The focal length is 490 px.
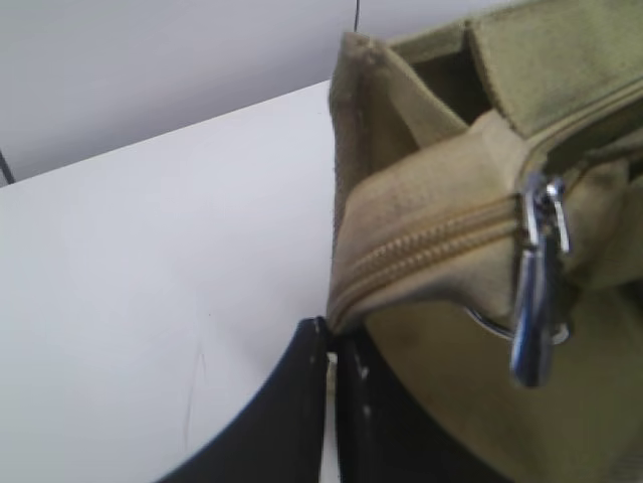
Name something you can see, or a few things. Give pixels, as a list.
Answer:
- zipper (432, 236)

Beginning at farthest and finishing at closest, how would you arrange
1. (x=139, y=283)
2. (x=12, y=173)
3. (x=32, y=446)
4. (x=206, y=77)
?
1. (x=206, y=77)
2. (x=12, y=173)
3. (x=139, y=283)
4. (x=32, y=446)

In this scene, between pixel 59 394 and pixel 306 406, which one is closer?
pixel 306 406

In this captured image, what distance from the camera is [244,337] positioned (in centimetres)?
27.4

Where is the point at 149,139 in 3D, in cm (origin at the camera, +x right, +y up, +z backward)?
(-14.2, 7.0, -40.8)

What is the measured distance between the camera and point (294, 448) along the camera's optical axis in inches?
2.69

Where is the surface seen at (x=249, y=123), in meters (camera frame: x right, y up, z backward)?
(-0.063, 0.089, -0.434)

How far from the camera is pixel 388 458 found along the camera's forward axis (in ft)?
0.217

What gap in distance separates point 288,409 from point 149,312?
22.5cm

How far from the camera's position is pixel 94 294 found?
29.1cm

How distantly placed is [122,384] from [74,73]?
0.789 feet

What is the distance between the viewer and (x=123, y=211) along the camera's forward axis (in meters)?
0.343

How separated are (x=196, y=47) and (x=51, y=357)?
0.274 meters

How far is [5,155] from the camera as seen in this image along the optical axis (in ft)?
1.210

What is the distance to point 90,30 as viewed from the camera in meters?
0.360

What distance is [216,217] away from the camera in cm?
34.4

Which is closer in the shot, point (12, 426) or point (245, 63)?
point (12, 426)

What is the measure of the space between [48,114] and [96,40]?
6.6 cm
